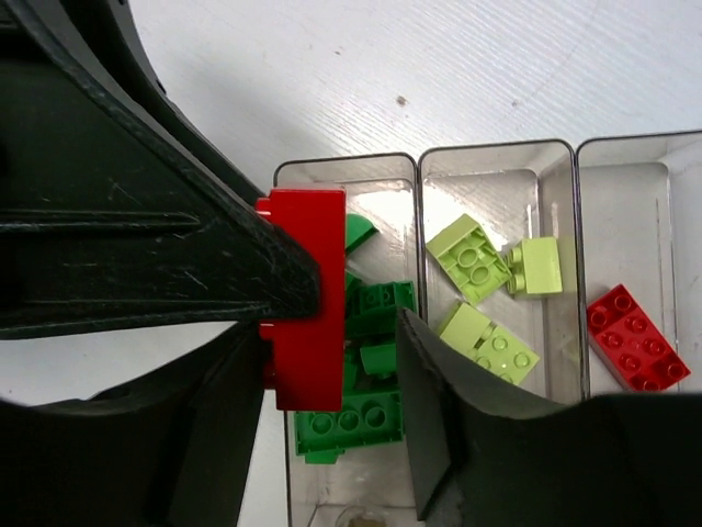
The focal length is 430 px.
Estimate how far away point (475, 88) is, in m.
0.28
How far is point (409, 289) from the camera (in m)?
0.27
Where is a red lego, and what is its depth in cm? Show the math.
Pixel: (644, 362)
Endpoints: (607, 364), (654, 327)
Apparent span = √((654 − 607)² + (364 − 327)²) = 60 px
True span ≈ 3.4 cm
Depth = focal length × true span ÷ apparent span = 430 × 3.4 ÷ 60 = 24.4 cm
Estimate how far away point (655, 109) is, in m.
0.26
